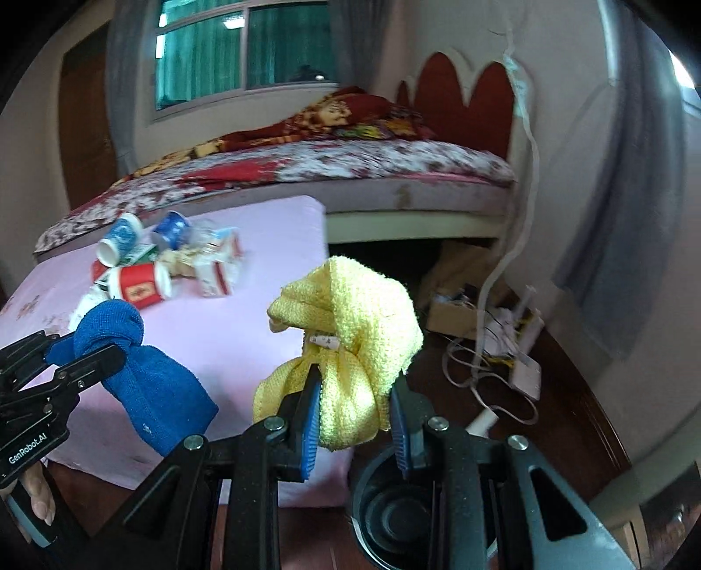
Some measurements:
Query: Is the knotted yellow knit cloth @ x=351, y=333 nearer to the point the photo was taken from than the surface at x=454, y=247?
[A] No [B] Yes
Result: B
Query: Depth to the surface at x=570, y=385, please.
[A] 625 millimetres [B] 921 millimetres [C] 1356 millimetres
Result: A
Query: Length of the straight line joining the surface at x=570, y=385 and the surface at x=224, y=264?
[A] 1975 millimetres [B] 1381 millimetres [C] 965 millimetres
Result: C
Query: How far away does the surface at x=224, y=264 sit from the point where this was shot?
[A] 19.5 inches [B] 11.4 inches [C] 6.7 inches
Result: B
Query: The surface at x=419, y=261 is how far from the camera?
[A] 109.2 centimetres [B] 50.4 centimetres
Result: A
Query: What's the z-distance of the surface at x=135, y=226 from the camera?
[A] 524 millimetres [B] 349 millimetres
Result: B
